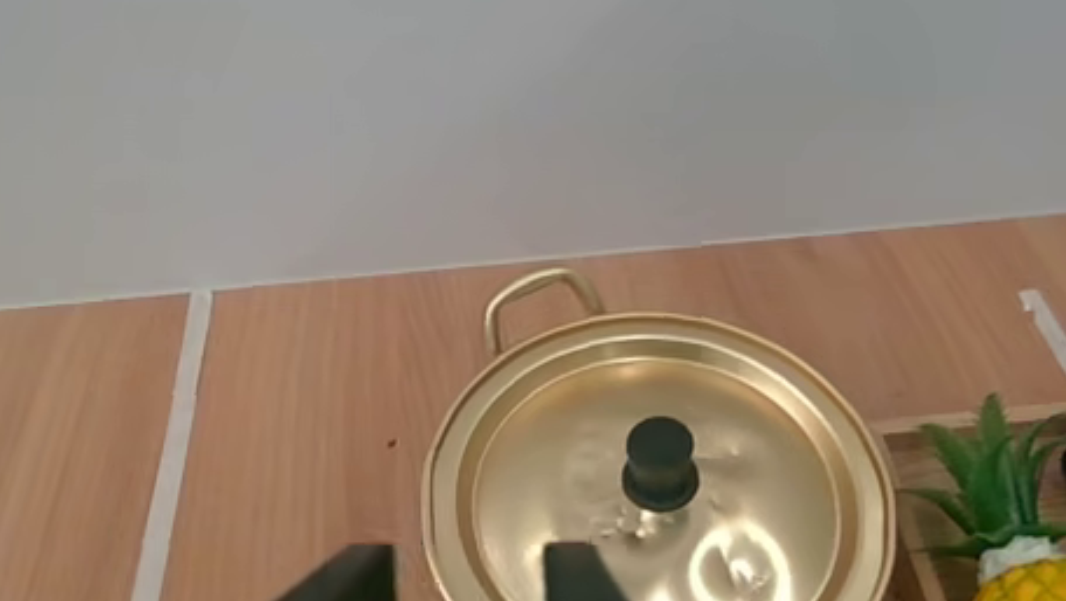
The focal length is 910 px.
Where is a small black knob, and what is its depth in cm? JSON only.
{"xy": [658, 450], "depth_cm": 30.8}
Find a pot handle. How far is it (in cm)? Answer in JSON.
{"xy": [543, 277], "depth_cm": 37.7}
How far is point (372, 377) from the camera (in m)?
0.46
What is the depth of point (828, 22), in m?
0.42
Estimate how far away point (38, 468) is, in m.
0.42
